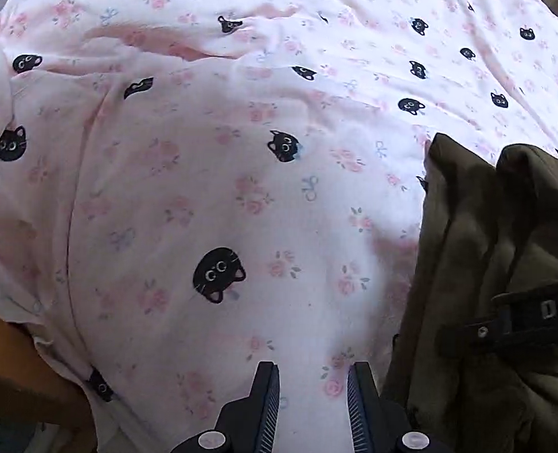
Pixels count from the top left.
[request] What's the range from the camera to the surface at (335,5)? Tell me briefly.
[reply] The depth is 510 millimeters.
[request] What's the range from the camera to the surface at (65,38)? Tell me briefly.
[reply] The depth is 306 millimeters.
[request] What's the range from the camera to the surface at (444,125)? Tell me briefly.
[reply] The depth is 388 millimeters.
